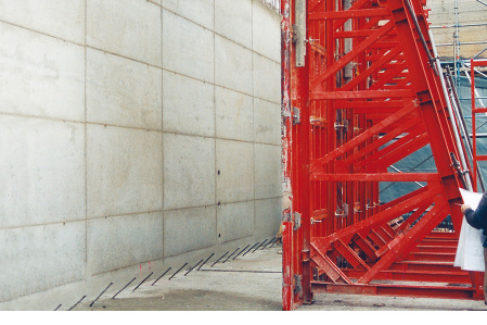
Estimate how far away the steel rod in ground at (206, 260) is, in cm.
1167.2
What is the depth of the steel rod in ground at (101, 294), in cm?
833.6
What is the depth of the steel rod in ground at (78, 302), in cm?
802.3
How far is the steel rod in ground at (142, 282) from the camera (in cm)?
948.4
